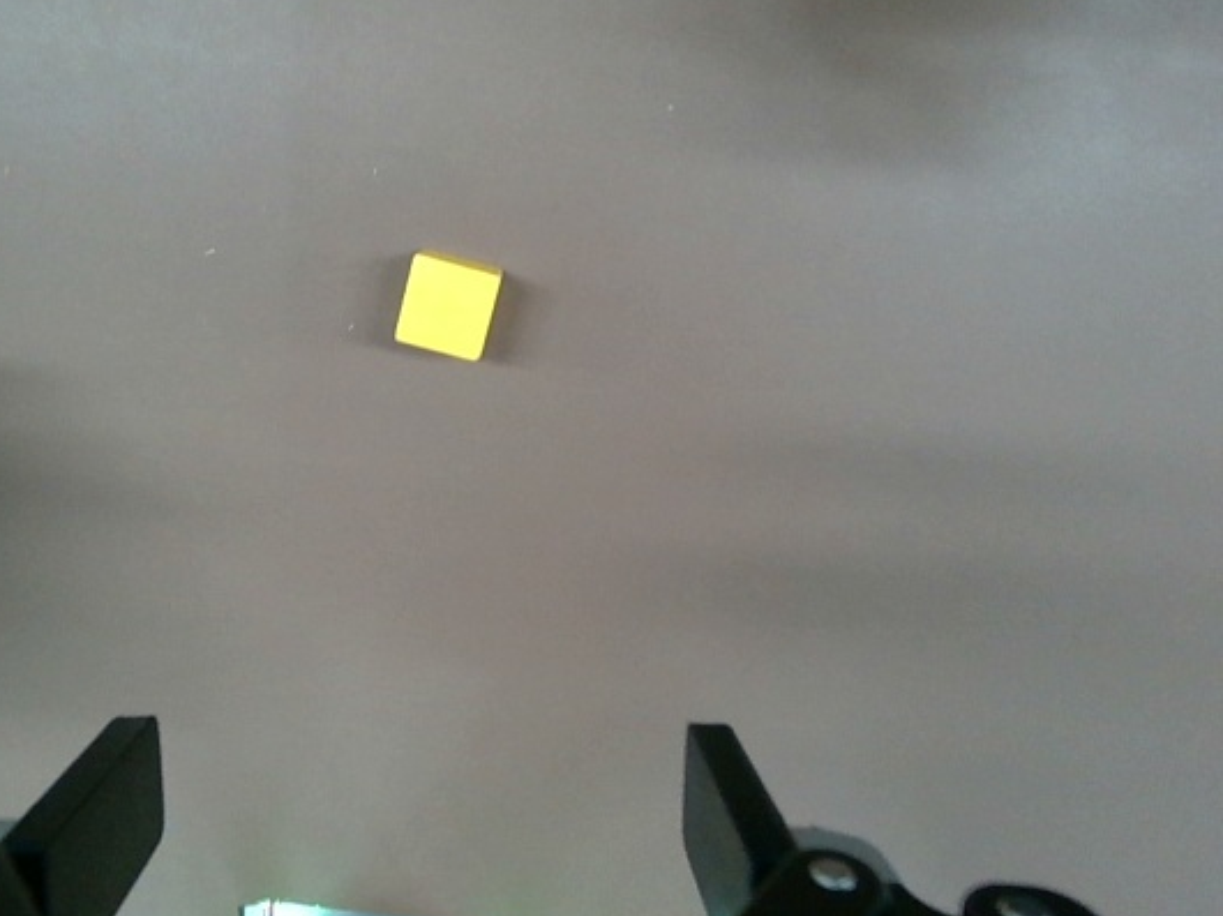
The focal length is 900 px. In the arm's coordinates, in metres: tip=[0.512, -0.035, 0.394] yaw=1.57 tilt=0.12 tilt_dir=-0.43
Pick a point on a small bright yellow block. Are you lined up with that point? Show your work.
Small bright yellow block: pixel (451, 291)
Going straight down, the gripper lands at: (499, 373)
Gap right in the picture ~ -0.024 m
Gap up in the picture ~ 0.054 m
Picture right, in the arm's axes = (cos(yaw), sin(yaw)) = (cos(1.57), sin(1.57)) = (0.001, 1.000)
Picture up, in the arm's axes = (-sin(yaw), cos(yaw)) = (-1.000, 0.001)
Move = gap right * picture right + gap up * picture up = -0.024 * (0.001, 1.000) + 0.054 * (-1.000, 0.001) = (-0.054, -0.024) m
Goal = tip + move = (0.512, -0.035) + (-0.054, -0.024) = (0.458, -0.059) m
Length of the move = sqrt((-0.054)**2 + (-0.024)**2) = 0.059 m
Lined up (within 0.02 m)? 0.059 >= 0.02, so no
